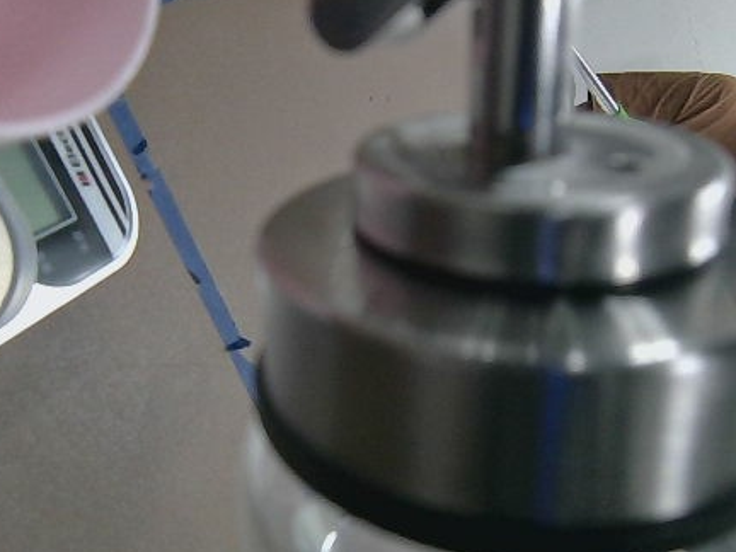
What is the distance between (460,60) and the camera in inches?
22.58

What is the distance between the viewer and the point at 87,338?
241mm

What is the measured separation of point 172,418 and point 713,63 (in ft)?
7.749

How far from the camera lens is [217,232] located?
0.995 feet

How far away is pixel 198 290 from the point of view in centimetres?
28.7

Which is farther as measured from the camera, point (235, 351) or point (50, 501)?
point (235, 351)

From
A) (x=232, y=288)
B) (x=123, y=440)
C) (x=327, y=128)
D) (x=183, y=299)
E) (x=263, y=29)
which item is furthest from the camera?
(x=327, y=128)

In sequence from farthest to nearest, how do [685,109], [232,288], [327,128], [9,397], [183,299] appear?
[685,109] → [327,128] → [232,288] → [183,299] → [9,397]

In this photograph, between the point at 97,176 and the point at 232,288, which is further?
the point at 232,288

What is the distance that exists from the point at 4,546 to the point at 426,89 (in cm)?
38.1

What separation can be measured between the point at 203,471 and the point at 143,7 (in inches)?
7.44

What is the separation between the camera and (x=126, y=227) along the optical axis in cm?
23.7

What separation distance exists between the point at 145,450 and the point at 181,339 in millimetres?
41

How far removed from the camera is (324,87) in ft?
1.306

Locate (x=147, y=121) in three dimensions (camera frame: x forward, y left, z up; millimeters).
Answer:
(286, 77, 54)

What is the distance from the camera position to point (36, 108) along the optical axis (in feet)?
0.331

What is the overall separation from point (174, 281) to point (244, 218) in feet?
0.169

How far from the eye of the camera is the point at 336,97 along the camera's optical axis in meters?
0.406

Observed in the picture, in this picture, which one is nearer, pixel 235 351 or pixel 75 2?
pixel 75 2

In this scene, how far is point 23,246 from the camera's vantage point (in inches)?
7.36

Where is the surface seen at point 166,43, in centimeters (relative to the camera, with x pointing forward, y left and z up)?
(30.4, 7.5, 8.7)

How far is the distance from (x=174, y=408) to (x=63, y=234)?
0.074 meters

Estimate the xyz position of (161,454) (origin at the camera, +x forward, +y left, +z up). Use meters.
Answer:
(0.254, 0.066, -0.057)
